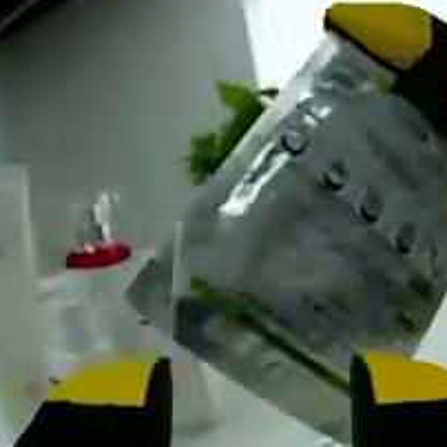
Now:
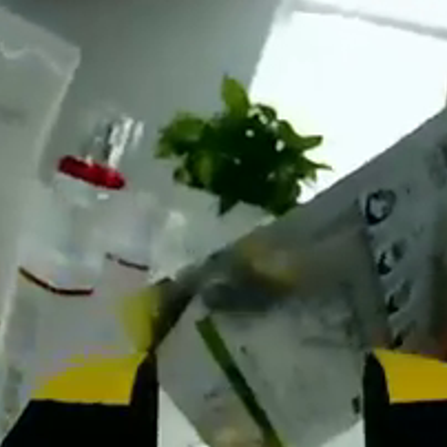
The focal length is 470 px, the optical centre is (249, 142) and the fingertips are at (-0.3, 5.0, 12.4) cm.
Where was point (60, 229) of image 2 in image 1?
[60, 334]
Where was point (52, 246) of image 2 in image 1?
[62, 350]
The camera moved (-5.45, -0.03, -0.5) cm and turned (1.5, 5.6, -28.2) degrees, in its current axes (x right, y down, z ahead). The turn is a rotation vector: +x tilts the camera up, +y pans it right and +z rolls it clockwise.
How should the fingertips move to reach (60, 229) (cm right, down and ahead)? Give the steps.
Same point in image 1: (60, 334)
Lens distortion: too large to triangulate
Depth by eye ≈ 17.7 cm
Right of the camera ≈ -7.6 cm
Down from the camera ≈ 3.5 cm
Offset = (right, down, depth) − fingertips = (-7.6, 3.5, 17.7) − (-0.3, 5.0, 12.4) = (-7.3, -1.5, 5.3) cm
If I closed now, would that point be between the fingertips? no
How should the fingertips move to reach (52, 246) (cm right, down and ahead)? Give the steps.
Same point in image 1: (62, 350)
Lens distortion: too large to triangulate
Depth by eye ≈ 17.5 cm
Right of the camera ≈ -8.0 cm
Down from the camera ≈ 4.2 cm
Offset = (right, down, depth) − fingertips = (-8.0, 4.2, 17.5) − (-0.3, 5.0, 12.4) = (-7.7, -0.8, 5.1) cm
If I closed now, would that point be between the fingertips? no
